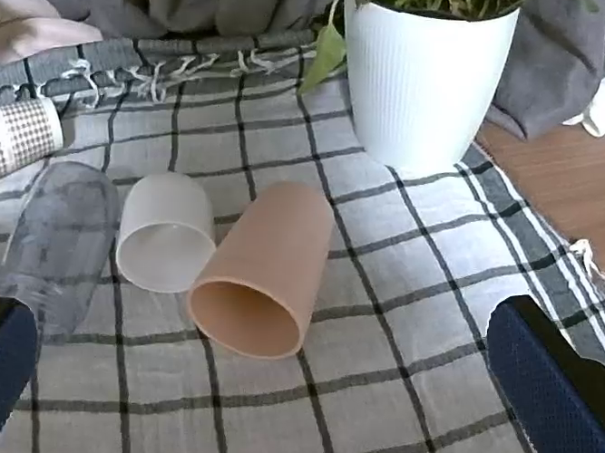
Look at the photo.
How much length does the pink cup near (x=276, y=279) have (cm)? around 12.1 cm
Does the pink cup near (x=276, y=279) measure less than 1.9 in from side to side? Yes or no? No
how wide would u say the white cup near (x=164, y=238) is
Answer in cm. 6.3 cm wide.
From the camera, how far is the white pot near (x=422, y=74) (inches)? It's 15.7 in away.
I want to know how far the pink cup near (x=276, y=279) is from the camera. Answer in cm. It's 31.3 cm away.
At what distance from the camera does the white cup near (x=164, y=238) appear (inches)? 14.1 in.
